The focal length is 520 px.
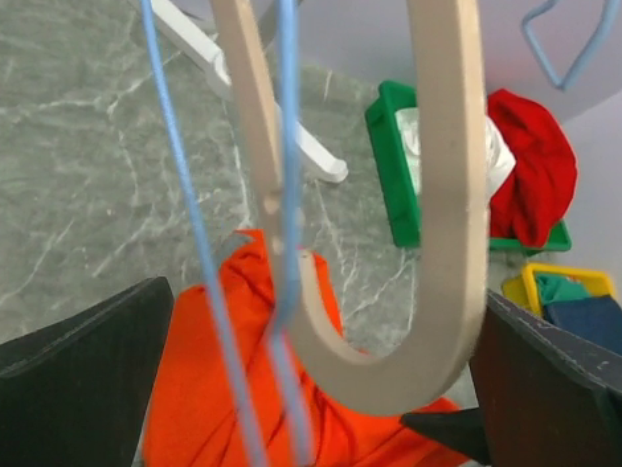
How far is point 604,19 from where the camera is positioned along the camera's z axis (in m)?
0.71

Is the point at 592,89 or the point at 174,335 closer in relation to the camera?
the point at 174,335

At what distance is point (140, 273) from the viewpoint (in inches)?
19.67

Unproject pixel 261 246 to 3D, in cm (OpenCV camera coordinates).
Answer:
(-4.7, 1.3, 49.8)

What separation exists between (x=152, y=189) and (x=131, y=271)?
0.301 feet

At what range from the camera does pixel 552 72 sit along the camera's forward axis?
0.81m

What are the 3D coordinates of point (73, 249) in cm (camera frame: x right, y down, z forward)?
(-21.3, 1.4, 47.4)

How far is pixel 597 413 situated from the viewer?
7.0 cm

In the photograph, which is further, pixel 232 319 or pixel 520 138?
pixel 520 138

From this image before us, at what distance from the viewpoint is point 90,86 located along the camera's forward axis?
543 millimetres

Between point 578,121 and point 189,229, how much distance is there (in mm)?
789

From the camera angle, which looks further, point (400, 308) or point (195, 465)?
point (400, 308)

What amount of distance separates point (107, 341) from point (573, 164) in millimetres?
794

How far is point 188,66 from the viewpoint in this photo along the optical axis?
0.62 meters

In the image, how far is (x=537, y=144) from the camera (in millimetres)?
760

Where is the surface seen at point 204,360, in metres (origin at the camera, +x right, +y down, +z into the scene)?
(-0.088, 0.106, 0.436)

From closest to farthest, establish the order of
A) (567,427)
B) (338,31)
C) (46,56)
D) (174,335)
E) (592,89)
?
(567,427) < (174,335) < (46,56) < (338,31) < (592,89)

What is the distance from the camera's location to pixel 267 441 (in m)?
0.43

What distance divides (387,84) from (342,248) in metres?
0.25

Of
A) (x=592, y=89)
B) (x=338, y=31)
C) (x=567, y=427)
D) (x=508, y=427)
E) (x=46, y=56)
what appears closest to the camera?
(x=567, y=427)

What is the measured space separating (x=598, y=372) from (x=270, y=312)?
41.9 cm

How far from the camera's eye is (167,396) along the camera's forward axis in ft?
1.38

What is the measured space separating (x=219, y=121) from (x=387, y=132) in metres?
0.24
